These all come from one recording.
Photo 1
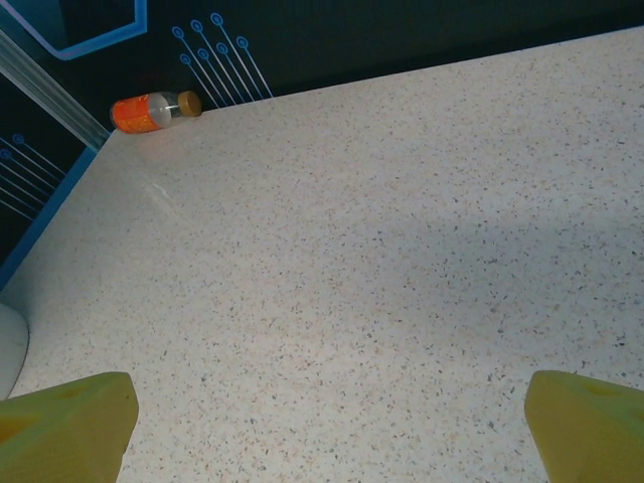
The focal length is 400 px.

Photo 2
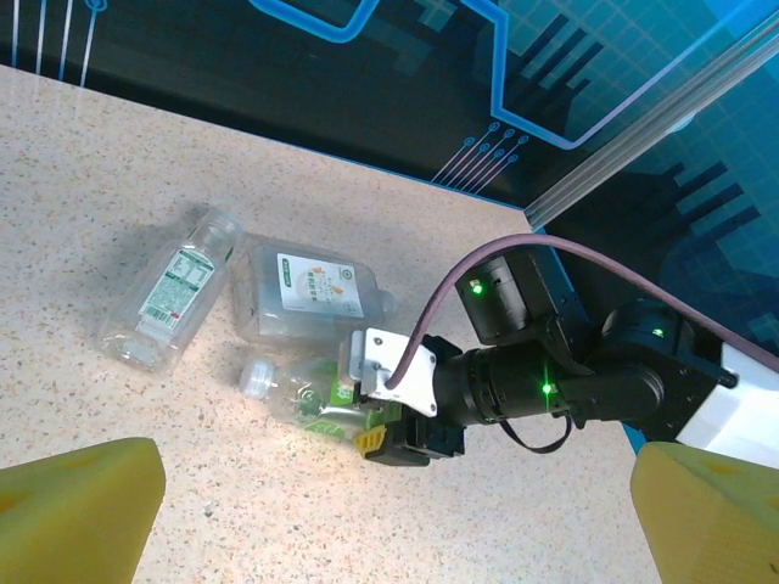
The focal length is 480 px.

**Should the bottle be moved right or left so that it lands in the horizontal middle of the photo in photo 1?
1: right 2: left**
1

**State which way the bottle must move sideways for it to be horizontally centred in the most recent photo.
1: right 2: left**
1

